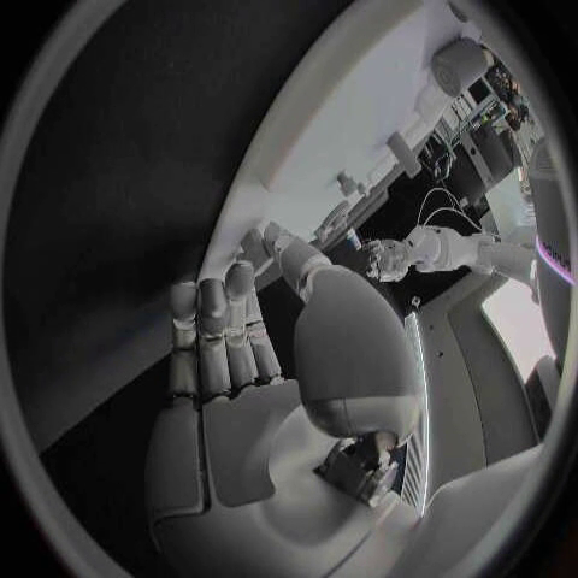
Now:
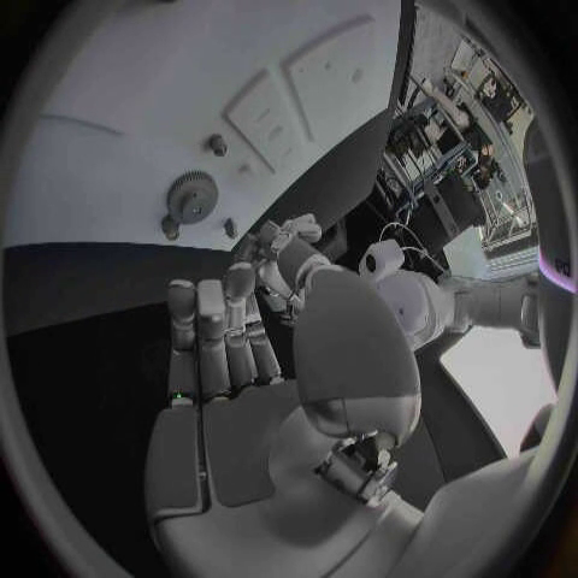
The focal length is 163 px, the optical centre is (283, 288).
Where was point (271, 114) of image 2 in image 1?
[382, 165]
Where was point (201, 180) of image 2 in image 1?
[344, 206]
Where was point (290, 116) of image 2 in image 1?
[389, 159]
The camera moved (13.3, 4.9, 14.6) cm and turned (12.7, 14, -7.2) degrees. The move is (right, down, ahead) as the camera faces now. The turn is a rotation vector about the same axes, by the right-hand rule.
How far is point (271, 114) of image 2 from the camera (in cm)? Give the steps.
Same point in image 1: (382, 165)
Lens distortion: too large to triangulate
Estimated depth ≈ 13.0 cm
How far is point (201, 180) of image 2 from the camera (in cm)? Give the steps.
Same point in image 1: (344, 206)
Lens distortion: too large to triangulate
Estimated depth ≈ 14.5 cm
